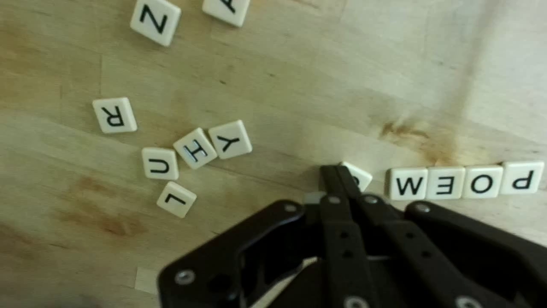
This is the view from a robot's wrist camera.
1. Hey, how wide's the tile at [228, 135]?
19 millimetres
